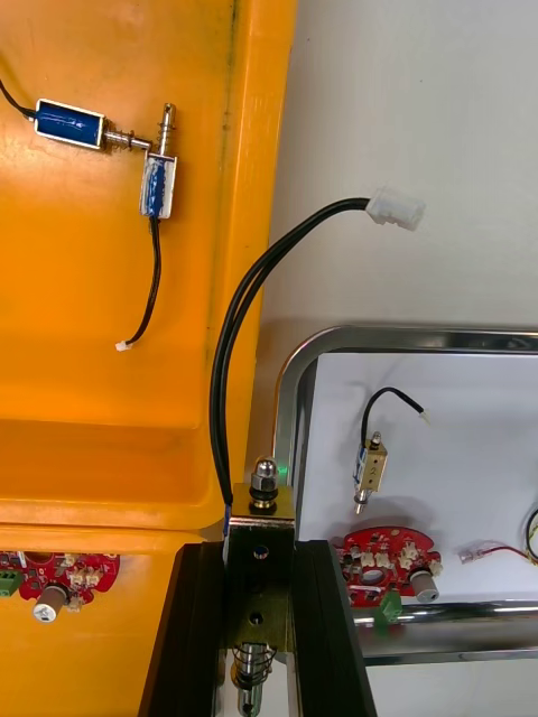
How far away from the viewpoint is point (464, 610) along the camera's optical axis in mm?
345

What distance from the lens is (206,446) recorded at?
0.240 m

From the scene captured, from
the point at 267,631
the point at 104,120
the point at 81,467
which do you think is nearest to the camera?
the point at 267,631

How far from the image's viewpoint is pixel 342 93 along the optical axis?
0.730 feet

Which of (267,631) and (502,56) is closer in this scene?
(267,631)

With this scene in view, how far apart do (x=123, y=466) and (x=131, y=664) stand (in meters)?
0.206

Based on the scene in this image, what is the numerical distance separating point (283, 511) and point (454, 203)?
0.216 metres

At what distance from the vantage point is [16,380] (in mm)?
254

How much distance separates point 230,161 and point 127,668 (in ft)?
1.213

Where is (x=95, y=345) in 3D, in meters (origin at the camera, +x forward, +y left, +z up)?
(0.252, 0.093, 0.001)

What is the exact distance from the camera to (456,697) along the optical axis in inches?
15.33

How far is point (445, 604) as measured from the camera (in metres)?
0.345

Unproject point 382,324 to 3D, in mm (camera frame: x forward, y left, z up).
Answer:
(265, -75, 14)

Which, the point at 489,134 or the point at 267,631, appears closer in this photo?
the point at 267,631

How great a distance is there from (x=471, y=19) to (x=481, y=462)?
10.31 inches

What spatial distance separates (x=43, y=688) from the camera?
0.336 metres

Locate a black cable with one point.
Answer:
[232, 326]

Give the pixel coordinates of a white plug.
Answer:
[399,210]

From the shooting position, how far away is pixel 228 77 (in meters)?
0.214
